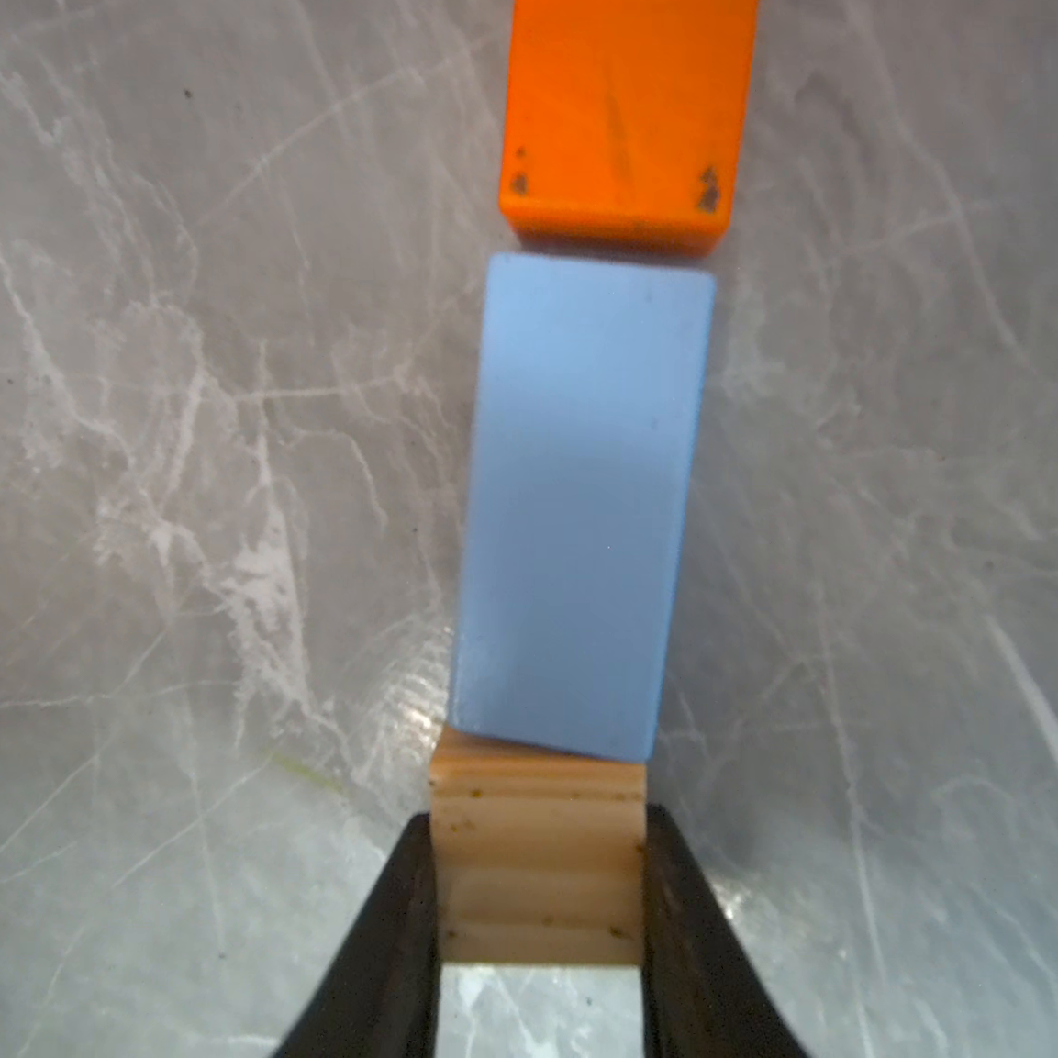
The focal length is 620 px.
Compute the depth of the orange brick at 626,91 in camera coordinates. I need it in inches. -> 2.9 in
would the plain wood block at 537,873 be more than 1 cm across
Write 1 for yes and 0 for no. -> 1
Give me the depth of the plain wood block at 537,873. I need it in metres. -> 0.085 m
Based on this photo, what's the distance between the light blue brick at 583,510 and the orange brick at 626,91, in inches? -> 1.9 in
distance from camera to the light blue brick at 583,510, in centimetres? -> 7.9 cm
